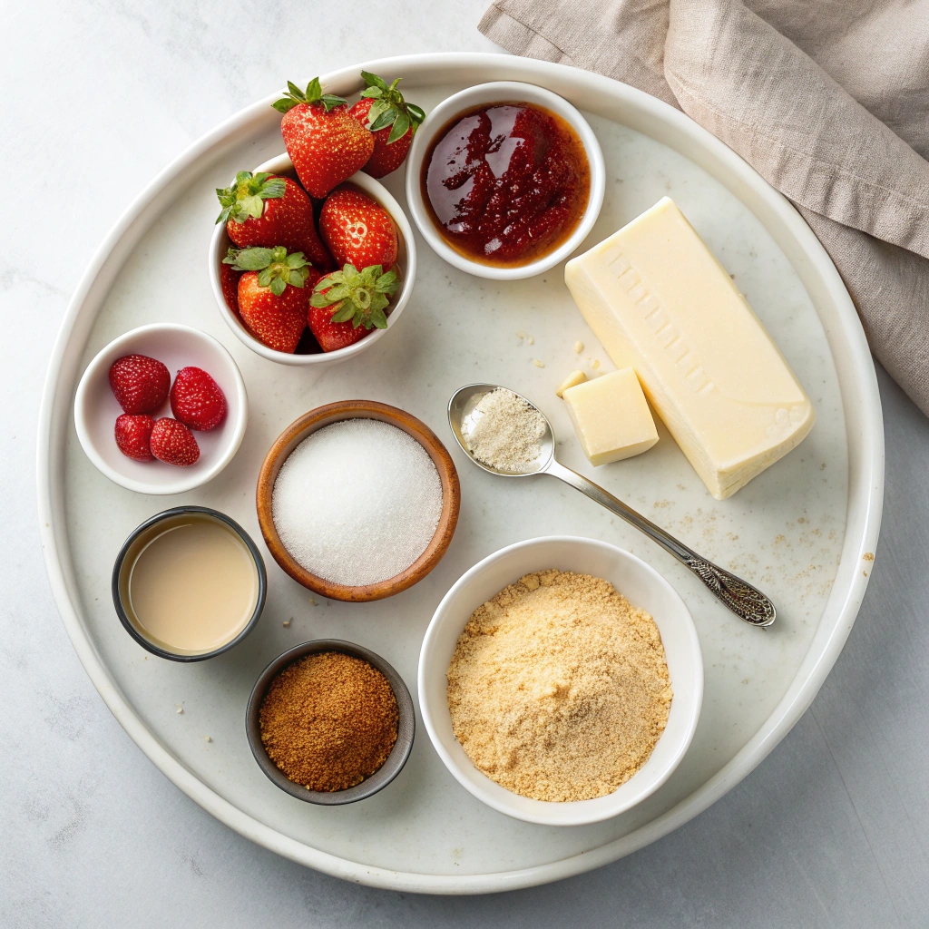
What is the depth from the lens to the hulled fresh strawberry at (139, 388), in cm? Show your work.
Opposite edges: (109, 383), (170, 383)
Physical size parallel to the image plane ≈ 2.5 cm
Size in the image = 170 - 109 = 61 px
Focal length ≈ 1380 px
Distance = focal length × physical size / size in the image = 1380 × 2.5 / 61 = 56.6 cm
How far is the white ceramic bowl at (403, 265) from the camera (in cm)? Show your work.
Opposite edges: (285, 153), (285, 365)
Physical size parallel to the image plane ≈ 8.7 cm
Size in the image = 365 - 153 = 212 px
Distance = focal length × physical size / size in the image = 1380 × 8.7 / 212 = 56.6 cm
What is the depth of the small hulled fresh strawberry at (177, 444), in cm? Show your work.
Opposite edges: (149, 444), (197, 444)
Physical size parallel to the image plane ≈ 2.0 cm
Size in the image = 197 - 149 = 48 px
Distance = focal length × physical size / size in the image = 1380 × 2.0 / 48 = 57.5 cm
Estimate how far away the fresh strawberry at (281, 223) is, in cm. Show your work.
Opposite edges: (217, 190), (332, 266)
Physical size parallel to the image plane ≈ 5.6 cm
Size in the image = √((332 - 217)² + (266 - 190)²) = 138 px
Distance = focal length × physical size / size in the image = 1380 × 5.6 / 138 = 56.0 cm
